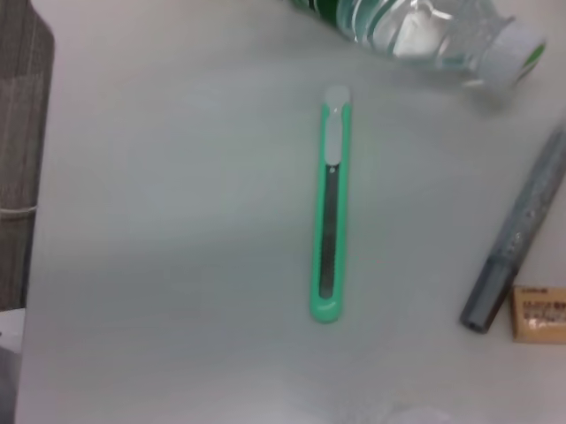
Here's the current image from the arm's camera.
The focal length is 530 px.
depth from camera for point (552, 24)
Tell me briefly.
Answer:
Approximately 30.3 cm.
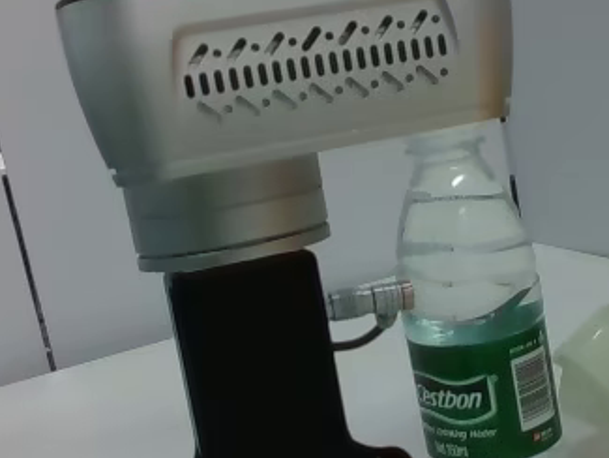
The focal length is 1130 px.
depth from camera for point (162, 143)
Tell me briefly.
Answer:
Approximately 28.1 cm.
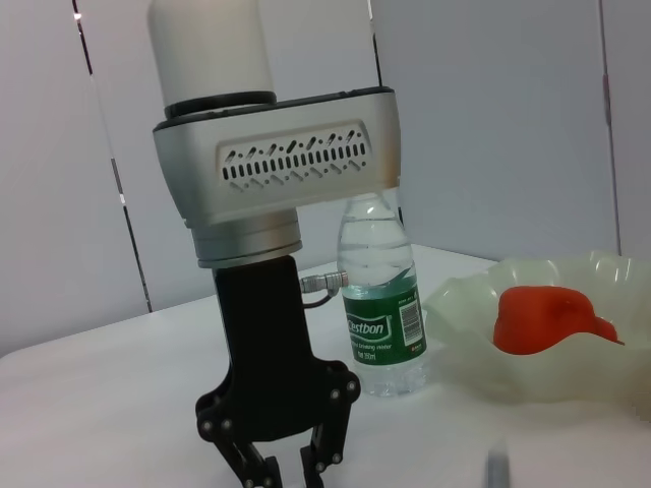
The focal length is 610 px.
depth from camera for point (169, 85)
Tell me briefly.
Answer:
Approximately 28.1 cm.
